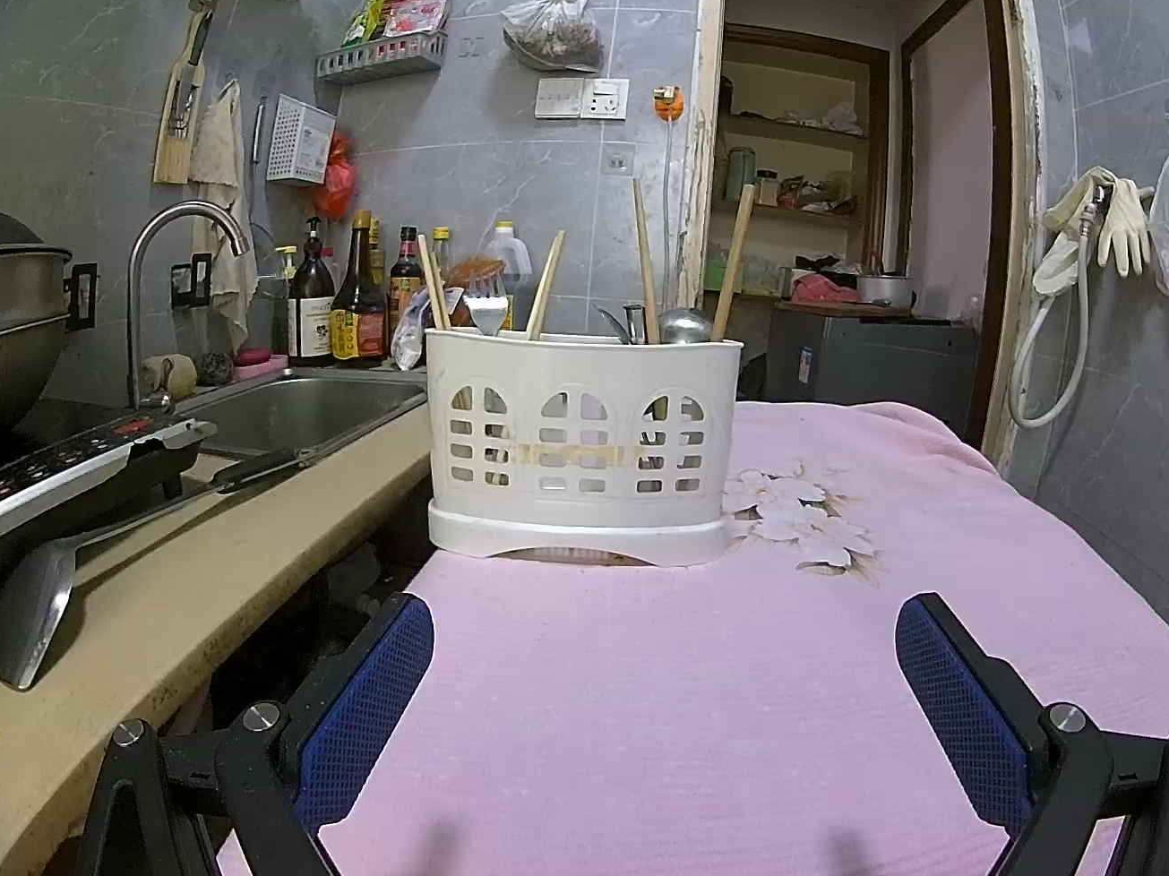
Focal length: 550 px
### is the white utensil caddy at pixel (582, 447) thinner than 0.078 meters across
Nope.

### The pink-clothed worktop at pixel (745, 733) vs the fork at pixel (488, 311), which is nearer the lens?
The pink-clothed worktop, I think.

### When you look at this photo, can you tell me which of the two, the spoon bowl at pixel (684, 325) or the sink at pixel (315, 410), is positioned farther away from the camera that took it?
I think the sink.

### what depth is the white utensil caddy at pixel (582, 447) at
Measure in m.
0.294 meters.

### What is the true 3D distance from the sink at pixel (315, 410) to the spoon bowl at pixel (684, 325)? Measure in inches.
I get 27.1 inches.

